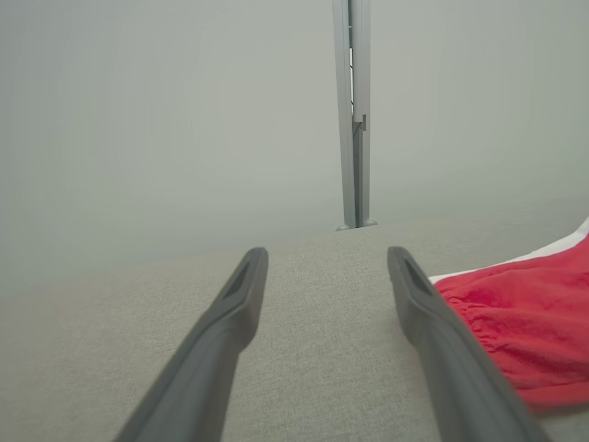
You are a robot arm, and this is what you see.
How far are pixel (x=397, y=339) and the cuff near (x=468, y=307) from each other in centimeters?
Around 7.0cm, point to point.
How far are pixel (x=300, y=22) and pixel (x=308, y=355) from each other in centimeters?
Around 61.4cm, point to point.
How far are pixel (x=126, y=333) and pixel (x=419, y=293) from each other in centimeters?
Around 31.0cm, point to point.
